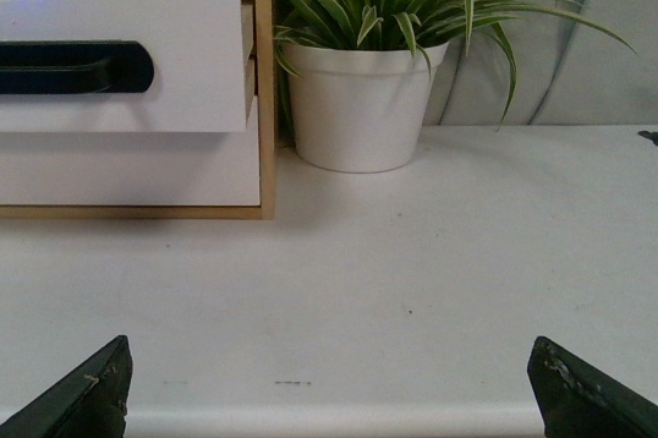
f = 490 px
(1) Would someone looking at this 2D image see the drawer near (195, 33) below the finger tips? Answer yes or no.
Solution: No.
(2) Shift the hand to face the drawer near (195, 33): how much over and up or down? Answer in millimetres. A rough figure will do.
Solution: Left: 58 mm; up: 32 mm.
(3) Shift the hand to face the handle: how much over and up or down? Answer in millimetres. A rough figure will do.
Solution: Left: 137 mm; up: 16 mm.
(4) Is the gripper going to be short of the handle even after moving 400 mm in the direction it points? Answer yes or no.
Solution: No.
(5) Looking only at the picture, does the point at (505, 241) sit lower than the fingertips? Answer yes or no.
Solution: No.
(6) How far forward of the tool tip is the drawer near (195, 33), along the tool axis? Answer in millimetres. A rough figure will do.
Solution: 223 mm.
